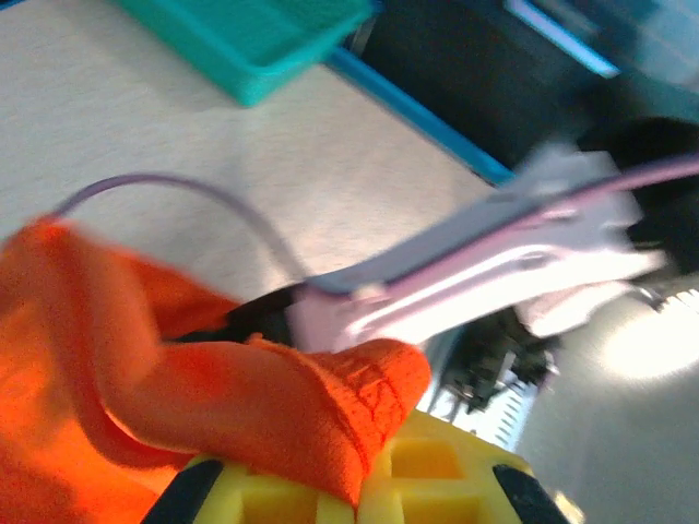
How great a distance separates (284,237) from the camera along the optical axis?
0.539 meters

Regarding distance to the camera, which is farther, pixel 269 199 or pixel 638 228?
pixel 269 199

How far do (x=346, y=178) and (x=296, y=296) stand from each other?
1.243 feet

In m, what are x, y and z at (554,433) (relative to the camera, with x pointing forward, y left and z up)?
(0.541, -0.263, -0.221)

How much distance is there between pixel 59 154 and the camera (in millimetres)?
491

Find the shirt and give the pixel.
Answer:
(165,403)

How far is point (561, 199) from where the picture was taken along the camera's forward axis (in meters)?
0.185

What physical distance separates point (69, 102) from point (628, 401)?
0.848 metres

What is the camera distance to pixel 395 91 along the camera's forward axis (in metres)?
0.730

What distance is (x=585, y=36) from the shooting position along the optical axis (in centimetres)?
53.8

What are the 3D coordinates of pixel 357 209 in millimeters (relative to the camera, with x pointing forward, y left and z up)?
(595, -11, 73)

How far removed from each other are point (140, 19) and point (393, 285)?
0.610 m

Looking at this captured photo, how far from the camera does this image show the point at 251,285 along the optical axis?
499 mm

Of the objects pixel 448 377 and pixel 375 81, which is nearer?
pixel 448 377

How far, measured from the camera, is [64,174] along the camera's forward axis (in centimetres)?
48.3

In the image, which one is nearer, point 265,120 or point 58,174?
point 58,174

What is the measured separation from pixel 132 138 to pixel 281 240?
0.743ft

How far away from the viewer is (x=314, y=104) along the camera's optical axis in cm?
65.1
